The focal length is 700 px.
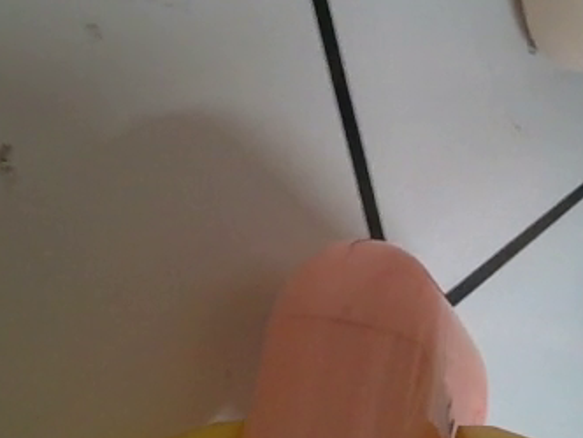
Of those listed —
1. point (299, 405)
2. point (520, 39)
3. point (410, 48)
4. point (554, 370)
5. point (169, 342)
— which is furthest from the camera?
point (554, 370)

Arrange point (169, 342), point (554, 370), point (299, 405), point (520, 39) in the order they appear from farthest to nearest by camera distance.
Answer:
1. point (554, 370)
2. point (520, 39)
3. point (169, 342)
4. point (299, 405)

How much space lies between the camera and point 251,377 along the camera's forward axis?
10.9 centimetres

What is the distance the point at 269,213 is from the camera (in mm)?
109

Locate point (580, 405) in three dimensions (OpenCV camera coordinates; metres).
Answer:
(0.078, 0.050, 0.183)

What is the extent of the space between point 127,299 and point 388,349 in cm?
3.6

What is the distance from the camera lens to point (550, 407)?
0.565 ft

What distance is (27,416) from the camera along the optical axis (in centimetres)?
8.7

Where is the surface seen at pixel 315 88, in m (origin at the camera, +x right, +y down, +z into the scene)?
(0.004, -0.021, 0.113)

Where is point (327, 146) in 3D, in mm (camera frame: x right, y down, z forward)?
(6, -12, 116)

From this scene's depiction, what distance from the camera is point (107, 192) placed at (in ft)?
0.299

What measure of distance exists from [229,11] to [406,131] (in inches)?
1.70

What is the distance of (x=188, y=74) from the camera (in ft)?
0.320

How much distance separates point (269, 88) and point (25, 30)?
0.121ft

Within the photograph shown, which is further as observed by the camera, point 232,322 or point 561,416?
point 561,416

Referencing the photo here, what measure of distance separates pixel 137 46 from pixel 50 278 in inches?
1.25

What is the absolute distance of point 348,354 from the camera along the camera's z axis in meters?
0.078

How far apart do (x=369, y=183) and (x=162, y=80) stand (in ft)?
0.144

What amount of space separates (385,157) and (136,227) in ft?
0.165

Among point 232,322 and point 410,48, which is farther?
point 410,48

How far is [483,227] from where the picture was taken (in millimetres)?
147

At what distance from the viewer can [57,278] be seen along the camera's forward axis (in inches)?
3.45

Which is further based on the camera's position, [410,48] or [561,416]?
[561,416]
